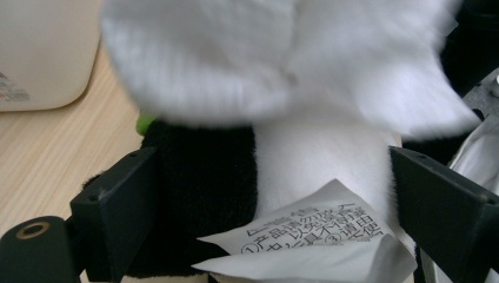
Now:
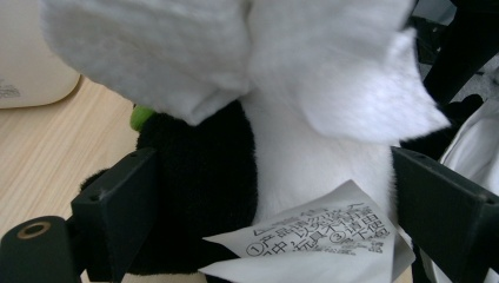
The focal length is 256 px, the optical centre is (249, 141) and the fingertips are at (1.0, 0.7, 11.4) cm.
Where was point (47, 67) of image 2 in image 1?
[58, 72]
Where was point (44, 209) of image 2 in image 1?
[50, 213]
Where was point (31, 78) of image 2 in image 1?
[41, 83]
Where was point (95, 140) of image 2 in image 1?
[103, 146]
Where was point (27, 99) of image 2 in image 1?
[36, 103]
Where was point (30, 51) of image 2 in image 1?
[42, 56]
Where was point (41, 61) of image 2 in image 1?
[53, 67]
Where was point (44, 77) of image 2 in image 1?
[54, 82]
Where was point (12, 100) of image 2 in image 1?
[21, 104]
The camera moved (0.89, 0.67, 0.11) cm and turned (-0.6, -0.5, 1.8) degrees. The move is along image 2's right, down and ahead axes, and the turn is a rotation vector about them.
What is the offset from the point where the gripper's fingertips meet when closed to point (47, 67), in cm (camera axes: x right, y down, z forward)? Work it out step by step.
Same point in image 1: (58, 72)
Lens distortion: small
With the camera's turn undone = (58, 72) rotated by (0.6, 0.5, -1.8) degrees = (59, 76)
Disparity in x = 59 - 47 = 12 px
Pixels from centre = 59 - 249 = -190 px
Depth = (focal length · move right - pixels from centre · move ahead) / disparity = (256 · 0.89 - (-190) · 0.11) / 12 = (227.84 - (-20.9)) / 12 = 248.74 / 12 = 20.7 cm
Right of the camera ≈ -16.5 cm
Down from the camera ≈ -6.1 cm
Offset = (right, down, depth) - fingertips = (-16.5, -6.1, 20.7) - (1.0, 0.7, 11.4) = (-17.5, -6.8, 9.3) cm
Between the fingers? no
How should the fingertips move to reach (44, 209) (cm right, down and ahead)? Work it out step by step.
Same point in image 1: (50, 213)
Lens distortion: small, but the shift is too small to rely on once the turn is undone
Depth ≈ 19.6 cm
Right of the camera ≈ -15.9 cm
Down from the camera ≈ 5.2 cm
Offset = (right, down, depth) - fingertips = (-15.9, 5.2, 19.6) - (1.0, 0.7, 11.4) = (-16.9, 4.5, 8.2) cm
Between the fingers? no
